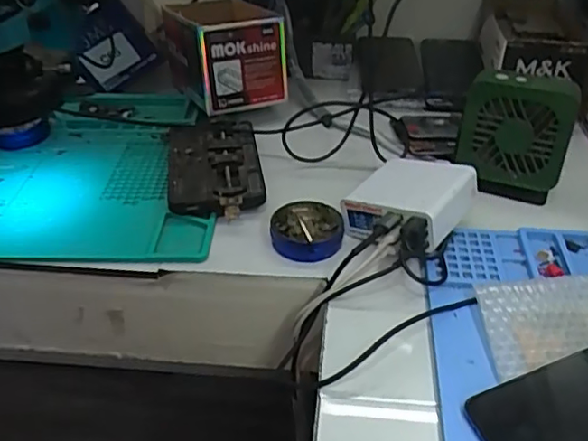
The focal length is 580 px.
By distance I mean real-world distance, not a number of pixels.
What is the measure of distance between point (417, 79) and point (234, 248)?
0.367m

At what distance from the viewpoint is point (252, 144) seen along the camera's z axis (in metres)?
0.605

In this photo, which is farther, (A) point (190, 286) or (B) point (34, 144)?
(B) point (34, 144)

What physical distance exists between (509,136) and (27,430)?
3.664 feet

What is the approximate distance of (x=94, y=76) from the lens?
2.199 ft

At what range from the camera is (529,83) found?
513 mm

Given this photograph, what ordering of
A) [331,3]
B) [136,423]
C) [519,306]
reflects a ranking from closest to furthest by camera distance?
1. [519,306]
2. [331,3]
3. [136,423]

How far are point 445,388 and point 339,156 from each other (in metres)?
0.302

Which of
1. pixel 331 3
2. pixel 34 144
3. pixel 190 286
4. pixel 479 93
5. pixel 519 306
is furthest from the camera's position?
pixel 331 3

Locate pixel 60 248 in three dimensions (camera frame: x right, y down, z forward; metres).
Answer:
(-0.188, 0.023, 0.477)

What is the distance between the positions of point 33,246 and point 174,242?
0.363 ft

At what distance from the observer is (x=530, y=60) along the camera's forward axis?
661mm

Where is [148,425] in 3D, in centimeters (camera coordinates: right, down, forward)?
(-30.0, 42.3, 122.2)

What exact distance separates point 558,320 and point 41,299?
413 millimetres

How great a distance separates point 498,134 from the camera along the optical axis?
0.540m

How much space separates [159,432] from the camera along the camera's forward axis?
47.49 inches

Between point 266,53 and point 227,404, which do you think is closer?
point 266,53

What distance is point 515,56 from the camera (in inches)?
26.17

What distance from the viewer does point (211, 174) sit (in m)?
0.549

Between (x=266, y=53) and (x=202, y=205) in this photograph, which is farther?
(x=266, y=53)

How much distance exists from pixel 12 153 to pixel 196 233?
24.3 cm

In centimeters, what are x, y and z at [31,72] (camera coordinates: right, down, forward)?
(-21.2, -11.9, 48.0)

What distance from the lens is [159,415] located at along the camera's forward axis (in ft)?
4.066
